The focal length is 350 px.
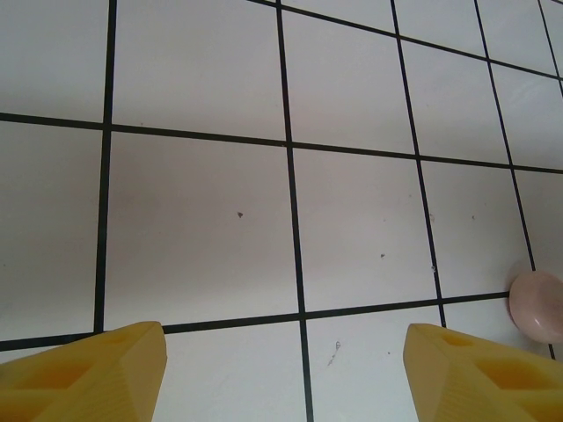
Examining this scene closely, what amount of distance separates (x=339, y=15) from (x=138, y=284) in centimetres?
22.6

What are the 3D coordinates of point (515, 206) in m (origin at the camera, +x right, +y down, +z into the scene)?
(0.189, -0.005, 0.275)

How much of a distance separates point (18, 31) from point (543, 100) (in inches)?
15.96

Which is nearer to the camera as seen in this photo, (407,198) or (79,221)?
(79,221)

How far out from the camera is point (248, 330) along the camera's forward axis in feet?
0.582

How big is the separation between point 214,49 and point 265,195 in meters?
0.093

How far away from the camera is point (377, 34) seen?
261 millimetres

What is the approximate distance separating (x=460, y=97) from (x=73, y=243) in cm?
29.1

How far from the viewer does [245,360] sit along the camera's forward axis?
17.3cm

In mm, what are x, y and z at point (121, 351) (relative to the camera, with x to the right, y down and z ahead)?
(-33, 29, 72)

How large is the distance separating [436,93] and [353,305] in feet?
0.592

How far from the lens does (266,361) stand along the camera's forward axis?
177mm

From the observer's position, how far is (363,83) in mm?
244

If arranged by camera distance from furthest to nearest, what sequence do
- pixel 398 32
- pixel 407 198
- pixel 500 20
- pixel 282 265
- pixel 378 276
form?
1. pixel 500 20
2. pixel 398 32
3. pixel 407 198
4. pixel 378 276
5. pixel 282 265

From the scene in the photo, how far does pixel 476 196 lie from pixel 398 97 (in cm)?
9.5

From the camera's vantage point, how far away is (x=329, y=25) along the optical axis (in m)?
0.244

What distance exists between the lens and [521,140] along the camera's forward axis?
0.977 feet

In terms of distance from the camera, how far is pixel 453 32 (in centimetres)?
29.5

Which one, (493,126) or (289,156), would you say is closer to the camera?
(289,156)

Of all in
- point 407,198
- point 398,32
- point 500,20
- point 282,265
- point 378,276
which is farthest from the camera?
point 500,20

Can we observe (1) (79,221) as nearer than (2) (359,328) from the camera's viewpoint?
Yes

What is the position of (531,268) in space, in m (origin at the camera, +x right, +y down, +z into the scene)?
(0.195, 0.043, 0.266)

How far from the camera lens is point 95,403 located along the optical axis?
0.197 ft
